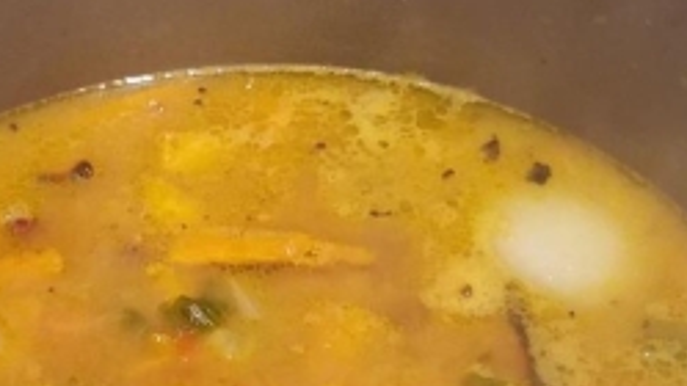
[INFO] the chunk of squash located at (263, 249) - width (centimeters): 0.8
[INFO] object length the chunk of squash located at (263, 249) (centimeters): 4.7
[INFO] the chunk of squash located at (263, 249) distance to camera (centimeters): 60.2
